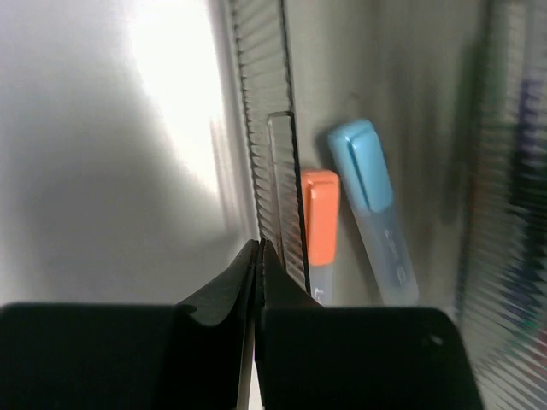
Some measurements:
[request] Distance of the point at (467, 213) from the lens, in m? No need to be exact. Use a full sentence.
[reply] The estimated depth of the point at (467, 213) from the camera is 0.23 m.
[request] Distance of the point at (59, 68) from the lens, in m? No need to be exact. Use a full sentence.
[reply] The estimated depth of the point at (59, 68) from the camera is 0.13 m.
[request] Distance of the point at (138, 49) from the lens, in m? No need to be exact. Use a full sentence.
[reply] The estimated depth of the point at (138, 49) from the camera is 0.14 m.
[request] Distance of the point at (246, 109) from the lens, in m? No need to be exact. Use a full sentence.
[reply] The estimated depth of the point at (246, 109) from the camera is 0.16 m.
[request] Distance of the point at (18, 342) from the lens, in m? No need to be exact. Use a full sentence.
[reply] The estimated depth of the point at (18, 342) from the camera is 0.03 m.
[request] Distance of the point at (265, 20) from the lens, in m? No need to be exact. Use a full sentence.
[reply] The estimated depth of the point at (265, 20) from the camera is 0.13 m.
